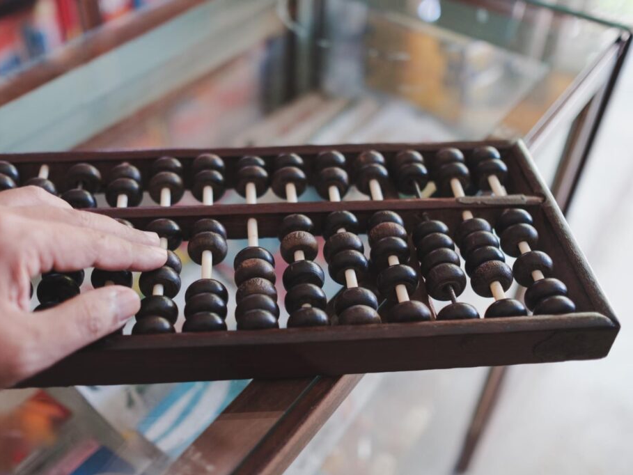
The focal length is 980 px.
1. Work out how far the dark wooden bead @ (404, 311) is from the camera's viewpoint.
Looks like 484 mm.
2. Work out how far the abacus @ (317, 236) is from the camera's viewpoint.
Looks like 559 mm.
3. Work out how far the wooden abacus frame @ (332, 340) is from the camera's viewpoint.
Looks like 467 mm.
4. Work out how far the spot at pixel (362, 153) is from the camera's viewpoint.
Looks like 578 mm.
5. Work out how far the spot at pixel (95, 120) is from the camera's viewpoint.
Looks like 696 mm.
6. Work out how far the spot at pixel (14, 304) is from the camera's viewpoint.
Looks like 446 mm.
